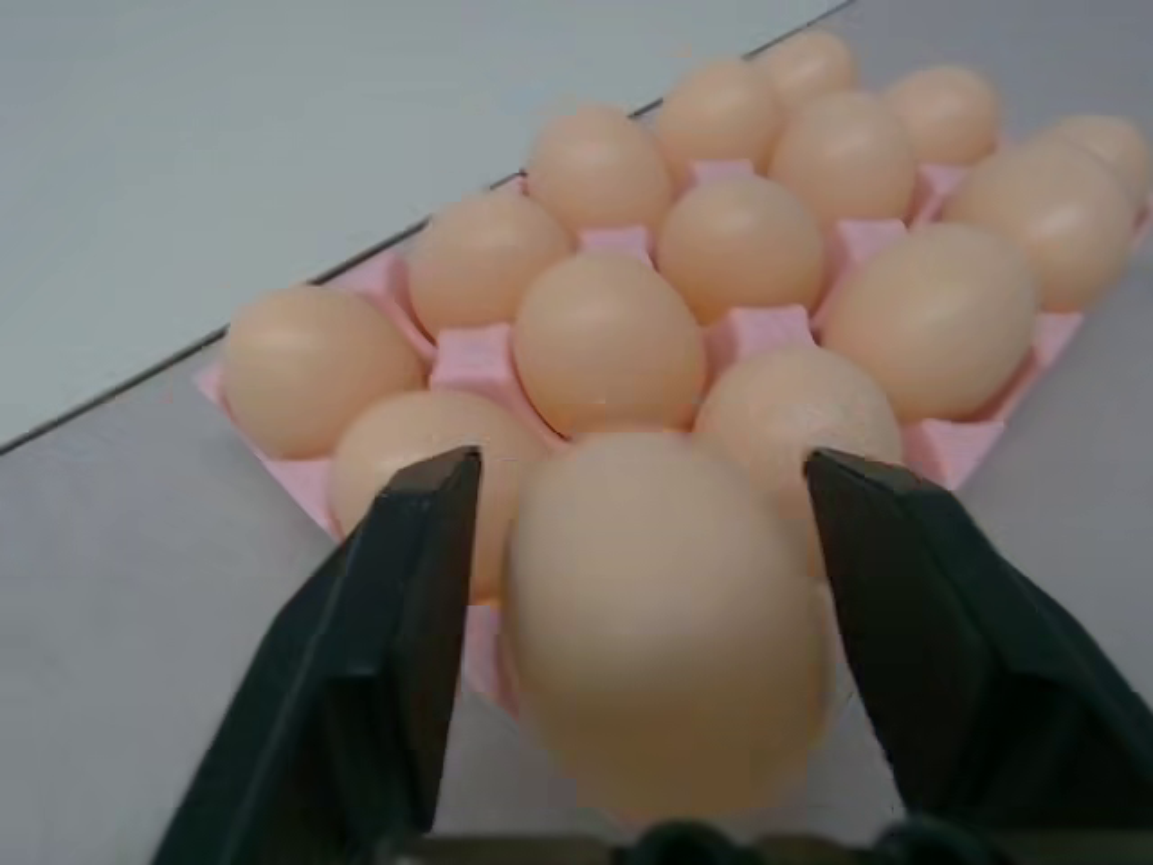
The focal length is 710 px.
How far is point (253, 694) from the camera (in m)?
0.062
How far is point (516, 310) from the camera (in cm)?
14.9
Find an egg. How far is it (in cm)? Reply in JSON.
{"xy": [667, 626], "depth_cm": 7.8}
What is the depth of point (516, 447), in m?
0.125
